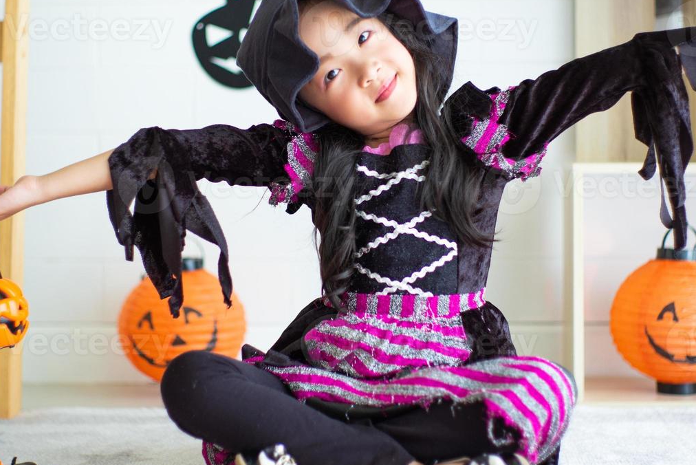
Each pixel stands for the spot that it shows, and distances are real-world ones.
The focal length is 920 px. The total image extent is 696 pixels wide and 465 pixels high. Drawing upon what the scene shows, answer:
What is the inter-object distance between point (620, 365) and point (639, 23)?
0.76m

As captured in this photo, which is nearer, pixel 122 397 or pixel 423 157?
pixel 423 157

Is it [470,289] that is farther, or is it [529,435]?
[470,289]

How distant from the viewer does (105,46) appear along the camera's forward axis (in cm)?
210

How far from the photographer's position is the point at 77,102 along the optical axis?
2.11 m

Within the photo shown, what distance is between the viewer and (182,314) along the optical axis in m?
1.87

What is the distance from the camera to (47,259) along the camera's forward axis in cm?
214

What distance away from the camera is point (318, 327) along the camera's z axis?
1329mm

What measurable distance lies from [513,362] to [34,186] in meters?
0.68

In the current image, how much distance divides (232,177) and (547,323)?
3.24 ft

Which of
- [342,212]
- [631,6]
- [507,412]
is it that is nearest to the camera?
[507,412]

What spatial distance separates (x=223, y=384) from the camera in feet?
3.80

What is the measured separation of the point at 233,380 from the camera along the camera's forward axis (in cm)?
117

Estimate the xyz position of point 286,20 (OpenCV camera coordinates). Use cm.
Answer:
(-8, -29, 123)

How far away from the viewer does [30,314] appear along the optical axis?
2.15m

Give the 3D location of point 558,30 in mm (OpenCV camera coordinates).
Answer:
(467, -449, 2020)

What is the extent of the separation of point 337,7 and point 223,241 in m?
0.36

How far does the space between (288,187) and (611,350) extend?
3.42 feet

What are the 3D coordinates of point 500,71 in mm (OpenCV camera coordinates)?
(340, -359, 2034)

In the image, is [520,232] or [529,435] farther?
[520,232]

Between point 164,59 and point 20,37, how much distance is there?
39 cm

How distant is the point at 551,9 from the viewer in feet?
6.62

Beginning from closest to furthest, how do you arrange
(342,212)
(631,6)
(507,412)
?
(507,412), (342,212), (631,6)
